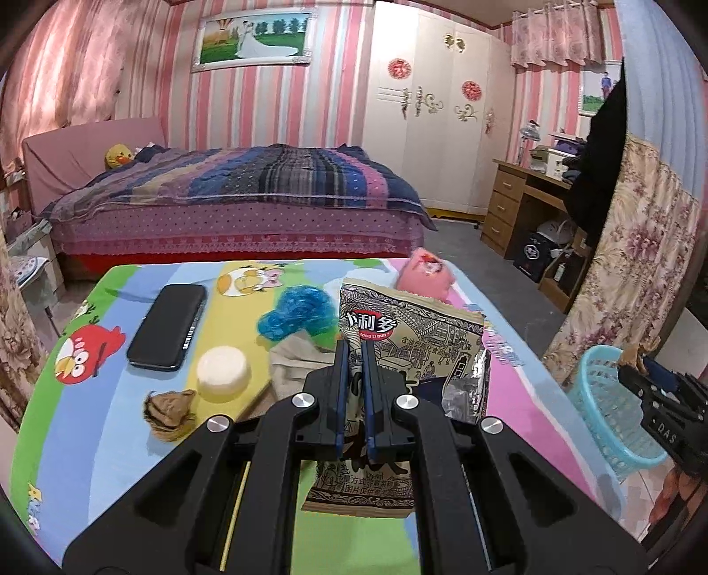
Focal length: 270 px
Query: What's the range from the camera to the surface at 549,285? No need to be exact.
Result: The depth is 1.5 metres.
Query: Roughly how far is the surface at 549,285 from the surface at 463,147 in the actual scene? No need to be exact.
Result: About 1.6 metres.
Query: What's the depth of the surface at 385,128 in this frame? No need to be exact.
Result: Maybe 2.1 metres.
Query: depth from camera for the surface at 332,136
No need to be exact.
Result: About 2.6 metres from the camera.
Query: what is distance between the surface at 385,128 and the surface at 382,184
No need to be exact.
Result: Best guess: 1.4 metres.
Query: Please report the distance between the lens and the surface at 463,147. No need to be exact.
Result: 2.3 metres.
Query: nearer the camera? the surface at 382,184 or the surface at 566,399
Result: That's the surface at 566,399.
